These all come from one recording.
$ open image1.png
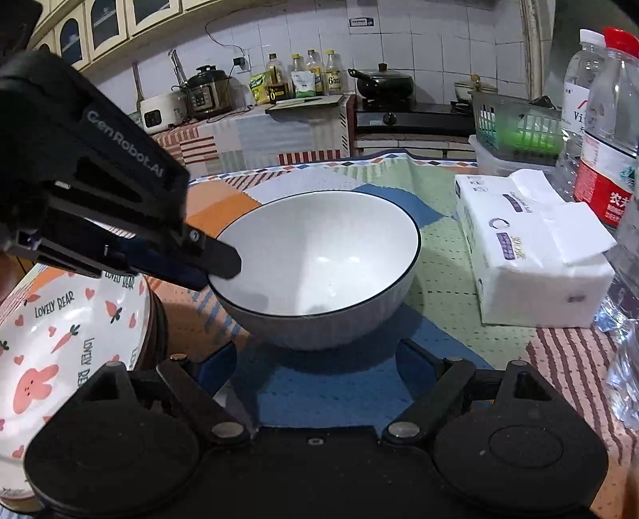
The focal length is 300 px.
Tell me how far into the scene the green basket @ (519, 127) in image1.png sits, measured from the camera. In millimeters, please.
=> Approx. 223 millimeters.
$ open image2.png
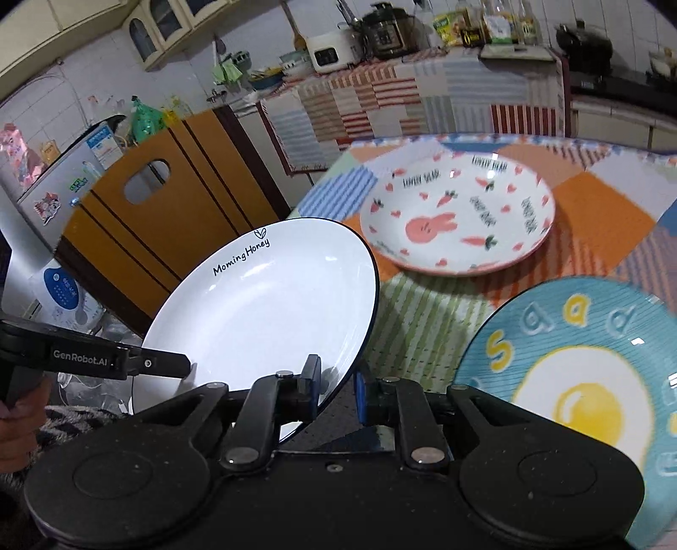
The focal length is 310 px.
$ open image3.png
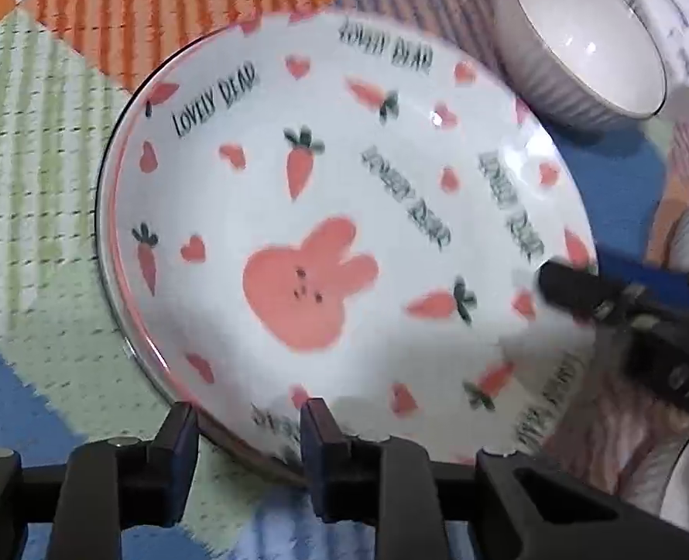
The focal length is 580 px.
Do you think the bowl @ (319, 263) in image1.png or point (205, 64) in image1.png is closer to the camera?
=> The bowl @ (319, 263) in image1.png.
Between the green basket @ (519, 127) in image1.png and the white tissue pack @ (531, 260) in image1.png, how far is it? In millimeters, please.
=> Approx. 190 millimeters.
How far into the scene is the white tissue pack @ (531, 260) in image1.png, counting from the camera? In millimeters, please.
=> Approx. 133 millimeters.
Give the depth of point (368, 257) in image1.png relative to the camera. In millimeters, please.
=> Approx. 177 millimeters.
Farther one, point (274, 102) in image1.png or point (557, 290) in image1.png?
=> Point (274, 102) in image1.png.
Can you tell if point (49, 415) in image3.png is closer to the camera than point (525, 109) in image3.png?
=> Yep.
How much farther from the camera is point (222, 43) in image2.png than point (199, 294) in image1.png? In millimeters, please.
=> 1252 millimeters.
